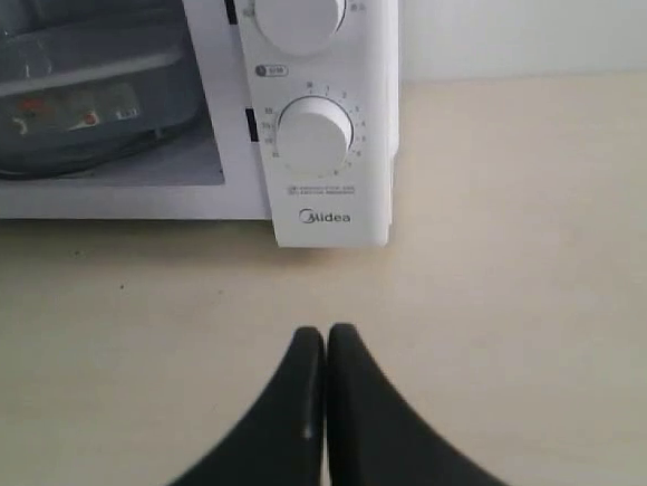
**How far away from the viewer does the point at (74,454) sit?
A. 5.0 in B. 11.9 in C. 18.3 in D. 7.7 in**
B.

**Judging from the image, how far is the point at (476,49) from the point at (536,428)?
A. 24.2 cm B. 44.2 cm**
B.

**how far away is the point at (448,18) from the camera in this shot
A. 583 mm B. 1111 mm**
A.

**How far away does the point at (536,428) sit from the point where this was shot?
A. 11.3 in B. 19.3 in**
A.

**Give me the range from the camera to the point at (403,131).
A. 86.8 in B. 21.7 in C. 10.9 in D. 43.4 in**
B.

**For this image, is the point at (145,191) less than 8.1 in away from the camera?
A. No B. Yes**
A.

